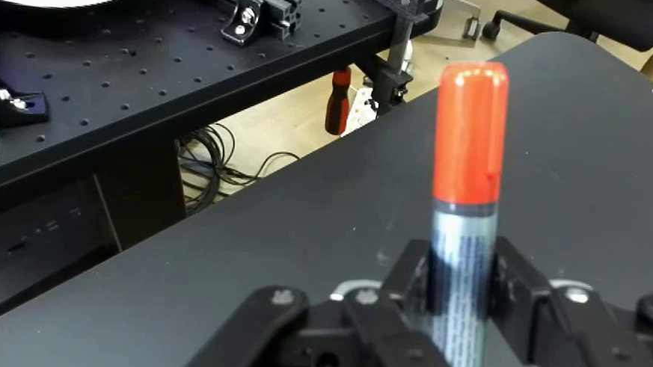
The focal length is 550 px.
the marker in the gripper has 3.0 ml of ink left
Query: Judging by depth only, is the spot at (639, 4) nearer to the viewer than the spot at (419, 246)? True or false?
Result: false
Query: How far does the camera sit from the sharpie @ (470, 133), in cm?
Result: 14.1cm
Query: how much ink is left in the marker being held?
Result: 3.0 ml
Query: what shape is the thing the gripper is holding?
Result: a long cylinder
Query: Distance from camera: which is greater, the spot at (421, 113) or the spot at (444, 12)?
Result: the spot at (444, 12)
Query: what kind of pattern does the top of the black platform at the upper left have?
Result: it has a regular grid of small round holes.
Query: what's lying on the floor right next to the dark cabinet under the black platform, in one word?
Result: cables
